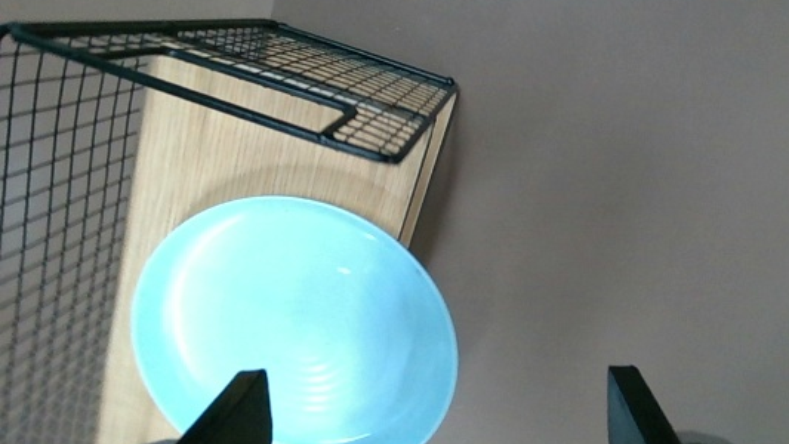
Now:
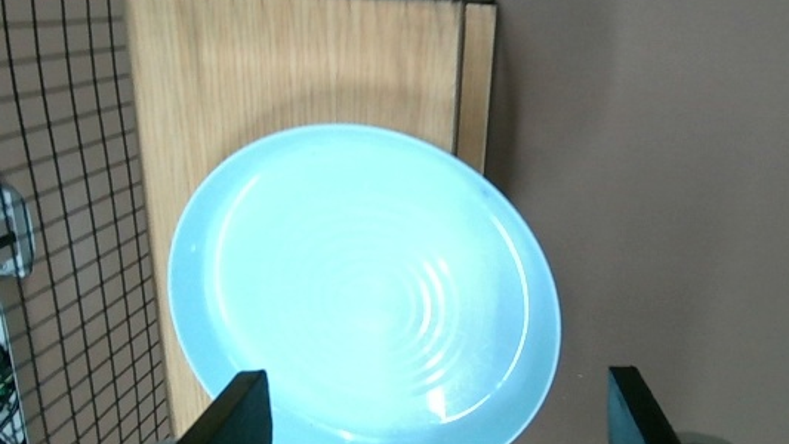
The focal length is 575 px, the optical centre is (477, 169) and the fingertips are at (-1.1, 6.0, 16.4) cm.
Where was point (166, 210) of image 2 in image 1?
[145, 227]
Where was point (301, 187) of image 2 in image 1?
[270, 237]
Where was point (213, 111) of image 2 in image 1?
[208, 157]
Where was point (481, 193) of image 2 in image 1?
[414, 273]
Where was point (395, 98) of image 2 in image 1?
[364, 185]
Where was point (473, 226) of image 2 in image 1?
[402, 294]
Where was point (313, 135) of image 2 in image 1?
[291, 202]
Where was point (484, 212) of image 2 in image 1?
[412, 286]
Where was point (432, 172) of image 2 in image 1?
[378, 250]
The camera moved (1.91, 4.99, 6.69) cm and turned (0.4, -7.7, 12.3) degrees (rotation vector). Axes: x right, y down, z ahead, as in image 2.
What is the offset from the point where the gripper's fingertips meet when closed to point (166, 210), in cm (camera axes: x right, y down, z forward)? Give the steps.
In image 1: (145, 227)
Lens distortion: small
Without the rotation = (145, 227) rotated by (-0.4, 7.7, -12.3) degrees = (259, 285)
Parallax in x = 259 - 166 = 93 px
Pixels from centre = 259 - 477 = -218 px
Depth = (focal length * move right - pixels from centre * move ahead) / parallax = (575 * 1.91 - (-218) * 6.69) / 93 = (1098.25 - (-1458.42)) / 93 = 2556.67 / 93 = 27.5 cm
Right of the camera = (x - centre x) * depth / focal length = (166 - 477) * 27.5 / 575 = -14.9 cm
Down from the camera = (y - centre y) * depth / focal length = (210 - 169) * 27.5 / 575 = 2.0 cm
Offset = (right, down, depth) - fingertips = (-14.9, 2.0, 27.5) - (-1.1, 6.0, 16.4) = (-13.8, -4.0, 11.1) cm
Would closing now pinch that exact spot? no
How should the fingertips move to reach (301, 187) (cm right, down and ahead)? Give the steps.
In image 1: (270, 237)
Lens distortion: small
Without the rotation = (270, 237) rotated by (-0.4, 7.7, -12.3) degrees = (372, 272)
Parallax in y = 272 - 187 = 85 px
Pixels from centre = 272 - 169 = 103 px
Depth = (focal length * move down - pixels from centre * move ahead) / parallax = (575 * 4.99 - 103 * 6.69) / 85 = (2869.25 - 689.07) / 85 = 2180.18 / 85 = 25.6 cm
Right of the camera = (x - centre x) * depth / focal length = (301 - 477) * 25.6 / 575 = -7.8 cm
Down from the camera = (y - centre y) * depth / focal length = (187 - 169) * 25.6 / 575 = 0.8 cm
Offset = (right, down, depth) - fingertips = (-7.8, 0.8, 25.6) - (-1.1, 6.0, 16.4) = (-6.7, -5.2, 9.2) cm
Would closing now pinch that exact spot? no
